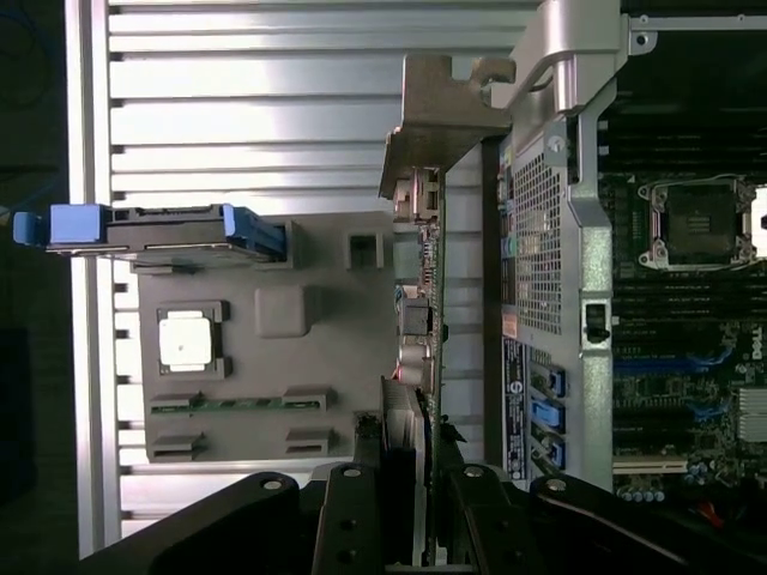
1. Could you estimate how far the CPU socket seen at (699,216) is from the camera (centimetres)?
Depth: 38.6 cm.
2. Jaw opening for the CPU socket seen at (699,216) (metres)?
About 0.081 m across.
